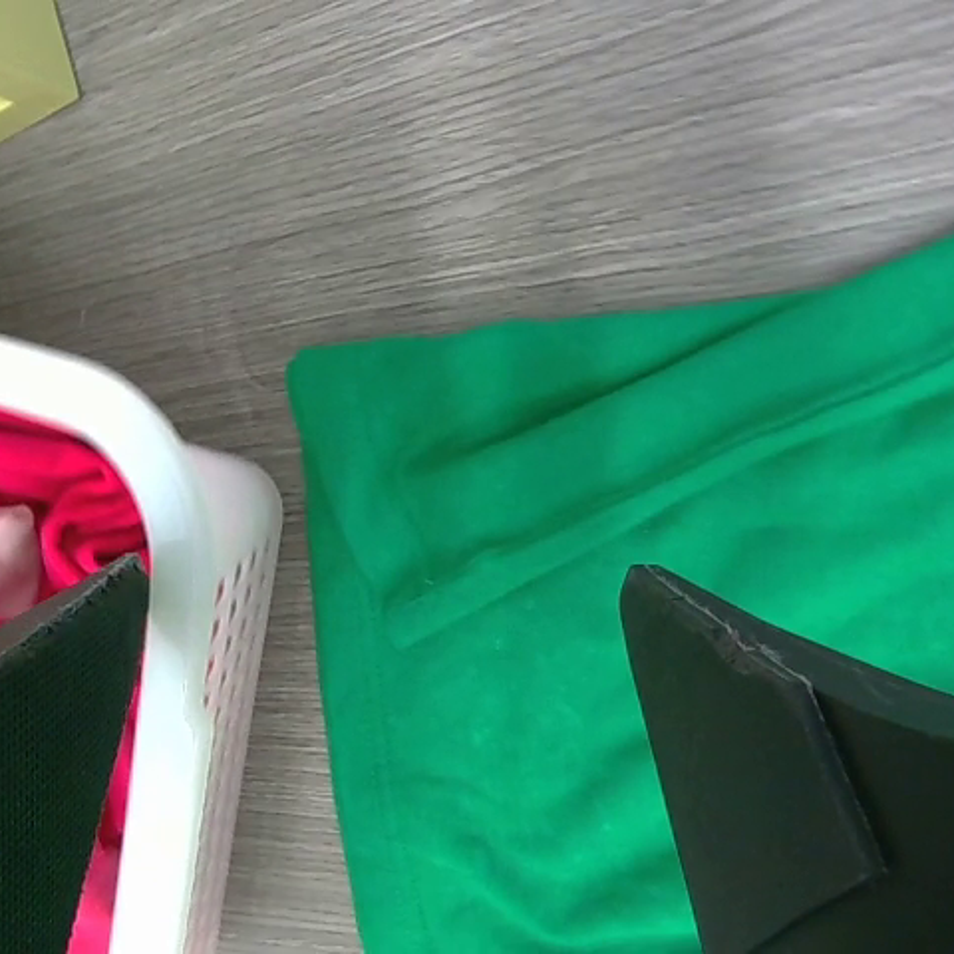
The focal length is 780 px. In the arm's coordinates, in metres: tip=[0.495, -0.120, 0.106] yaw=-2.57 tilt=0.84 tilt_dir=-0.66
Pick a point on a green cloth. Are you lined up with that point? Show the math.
Green cloth: pixel (829, 456)
Where the gripper would land if lowered vertically: (498, 518)
Error right in the image ≈ 0.085 m
Error up in the image ≈ 0.019 m
Image right, in the arm's axes = (cos(yaw), sin(yaw)) = (cos(-2.57), sin(-2.57)) = (-0.841, -0.541)
Image up, in the arm's axes = (-sin(yaw), cos(yaw)) = (0.541, -0.841)
Move = error right × image right + error up × image up = 0.085 × (-0.841, -0.541) + 0.019 × (0.541, -0.841) = (-0.061, -0.062) m
Goal = tip + move = (0.495, -0.120) + (-0.061, -0.062) = (0.434, -0.182) m
Distance to move = √((-0.061)² + (-0.062)²) = 0.087 m
Lined up (within 0.02 m)? 0.087 ≥ 0.02, so no
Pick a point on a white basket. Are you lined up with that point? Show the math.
White basket: pixel (201, 690)
Where the gripper would land if lowered vertically: (498, 518)
Error right in the image ≈ -0.039 m
Error up in the image ≈ -0.025 m
Image right, in the arm's axes = (cos(yaw), sin(yaw)) = (cos(-2.57), sin(-2.57)) = (-0.841, -0.541)
Image up, in the arm's axes = (-sin(yaw), cos(yaw)) = (0.541, -0.841)
Move = error right × image right + error up × image up = -0.039 × (-0.841, -0.541) + (-0.025) × (0.541, -0.841) = (0.019, 0.042) m
Goal = tip + move = (0.495, -0.120) + (0.019, 0.042) = (0.514, -0.078) m
Distance to move = √(0.019² + 0.042²) = 0.046 m
Lined up (within 0.02 m)? 0.046 ≥ 0.02, so no
